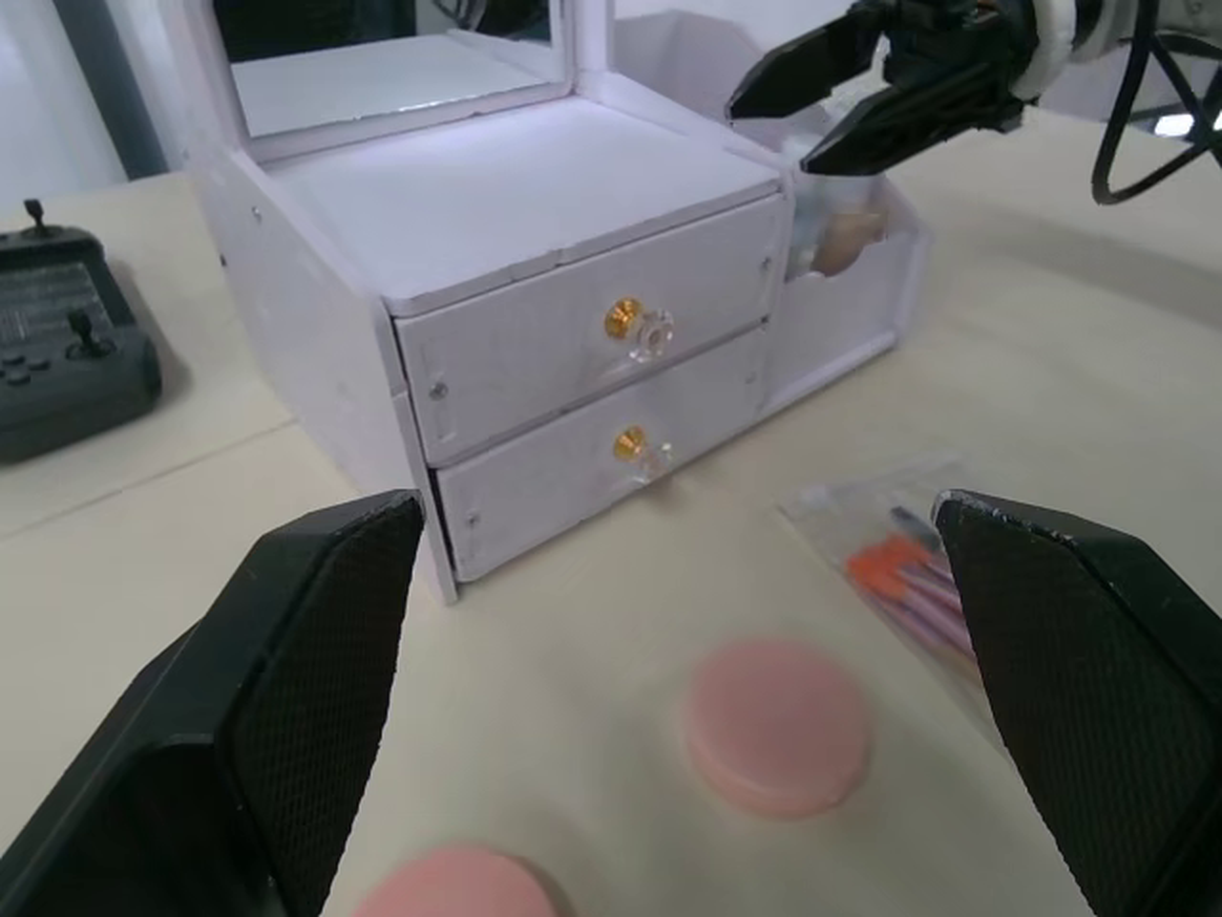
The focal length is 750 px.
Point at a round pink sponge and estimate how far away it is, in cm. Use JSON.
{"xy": [774, 717], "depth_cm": 22.1}
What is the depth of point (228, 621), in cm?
6.3
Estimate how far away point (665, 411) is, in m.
0.290
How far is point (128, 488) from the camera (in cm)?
32.3
